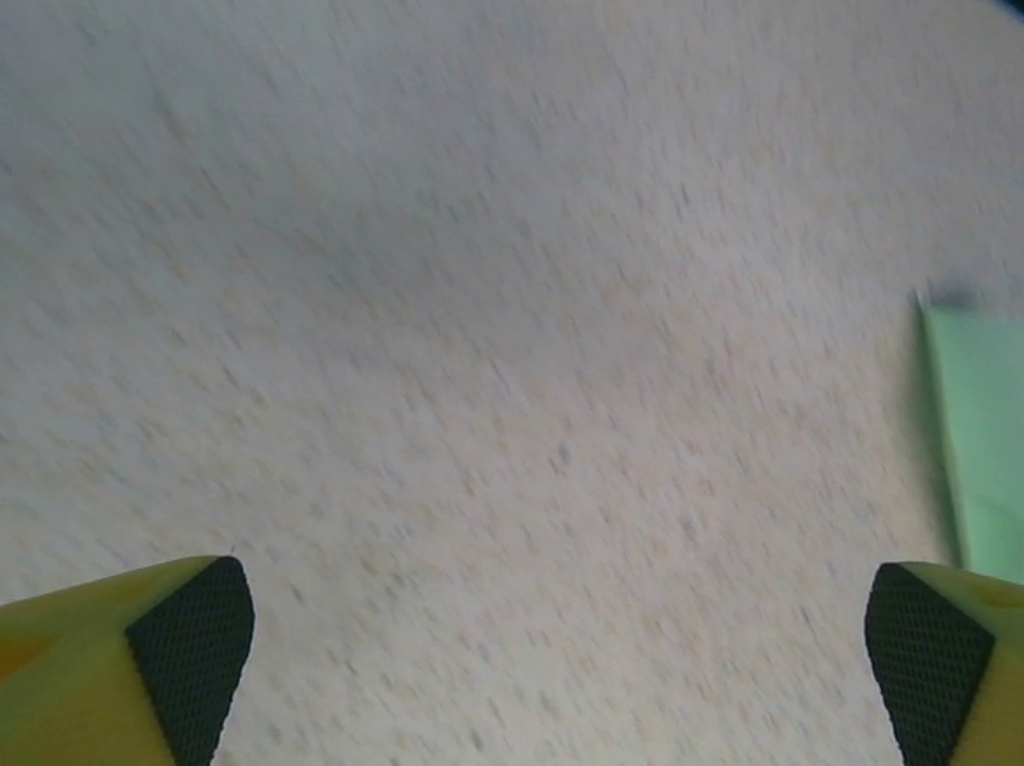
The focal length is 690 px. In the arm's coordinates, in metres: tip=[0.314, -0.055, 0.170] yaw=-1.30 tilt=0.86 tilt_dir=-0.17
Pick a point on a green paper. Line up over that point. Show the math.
Green paper: pixel (1009, 377)
Where the gripper would land: (352, 561)
Gap right in the image ≈ 0.343 m
Gap up in the image ≈ 0.094 m
Image right, in the arm's axes = (cos(yaw), sin(yaw)) = (cos(-1.30), sin(-1.30)) = (0.267, -0.964)
Image up, in the arm's axes = (-sin(yaw), cos(yaw)) = (0.964, 0.267)
Move = gap right × image right + gap up × image up = 0.343 × (0.267, -0.964) + 0.094 × (0.964, 0.267) = (0.182, -0.306) m
Goal = tip + move = (0.314, -0.055) + (0.182, -0.306) = (0.496, -0.361) m
Distance to move = √(0.182² + (-0.306)²) = 0.356 m
Lined up already (within 0.02 m)? 0.356 ≥ 0.02, so no
